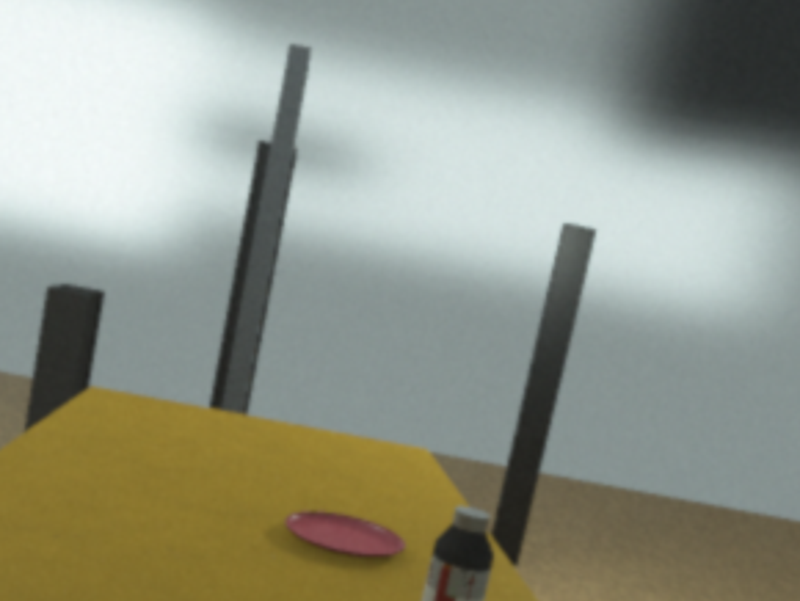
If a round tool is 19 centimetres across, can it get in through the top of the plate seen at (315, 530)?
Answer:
no
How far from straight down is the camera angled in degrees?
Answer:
89 degrees
